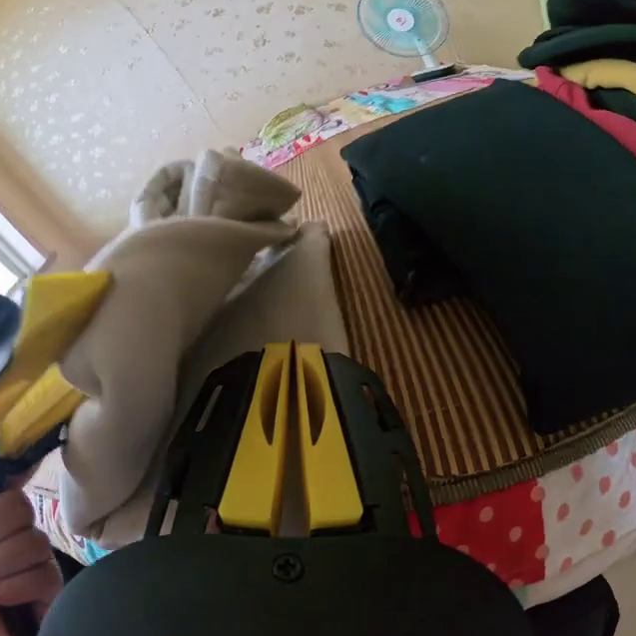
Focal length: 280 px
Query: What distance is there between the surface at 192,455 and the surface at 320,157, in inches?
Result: ~26 inches.
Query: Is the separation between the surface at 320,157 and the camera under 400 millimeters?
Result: Nope.
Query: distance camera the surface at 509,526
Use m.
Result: ~0.09 meters.
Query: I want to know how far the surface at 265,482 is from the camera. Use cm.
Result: ~6 centimeters.
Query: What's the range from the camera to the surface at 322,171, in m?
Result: ~0.51 meters.
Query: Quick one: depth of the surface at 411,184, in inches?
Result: ~8 inches.
